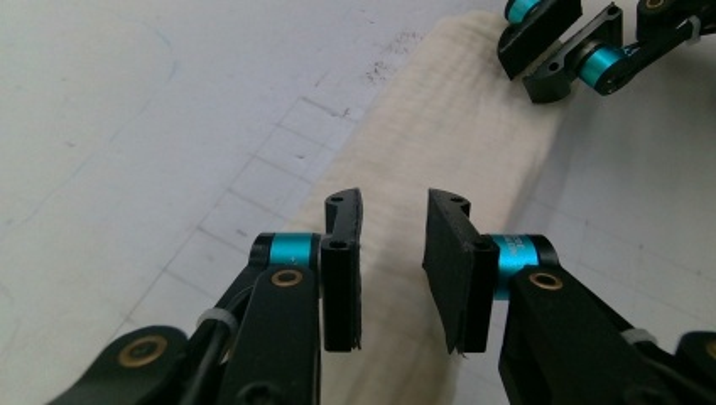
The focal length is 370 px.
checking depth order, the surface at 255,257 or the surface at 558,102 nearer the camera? the surface at 255,257
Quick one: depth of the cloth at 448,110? 157 mm
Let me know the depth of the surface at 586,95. 196 mm
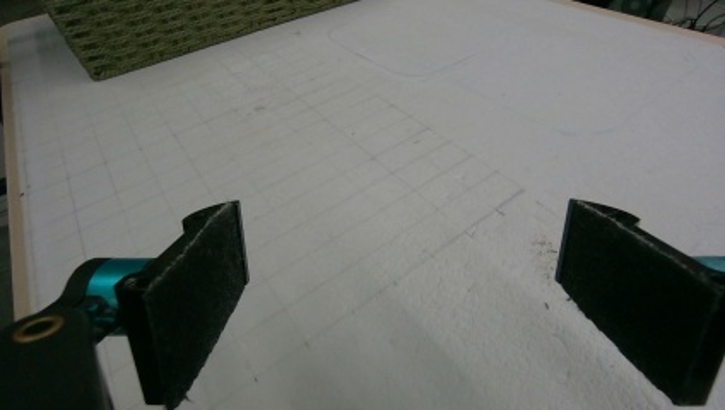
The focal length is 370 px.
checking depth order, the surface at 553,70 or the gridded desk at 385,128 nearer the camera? the gridded desk at 385,128
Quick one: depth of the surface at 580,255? 90 mm
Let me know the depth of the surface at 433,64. 324 mm
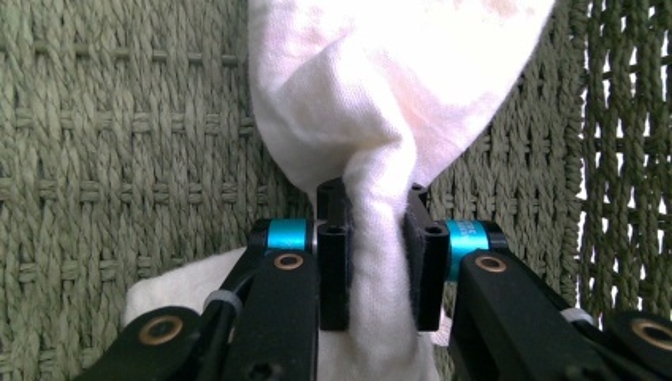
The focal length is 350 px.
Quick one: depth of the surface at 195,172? 114 mm
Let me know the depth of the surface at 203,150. 114 mm
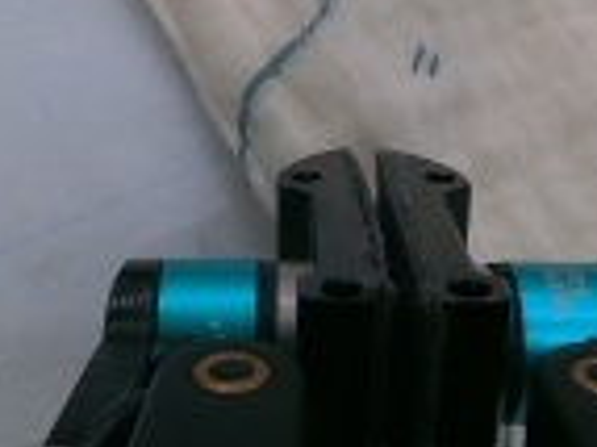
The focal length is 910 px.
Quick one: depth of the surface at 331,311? 76 mm
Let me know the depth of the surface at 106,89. 125 mm
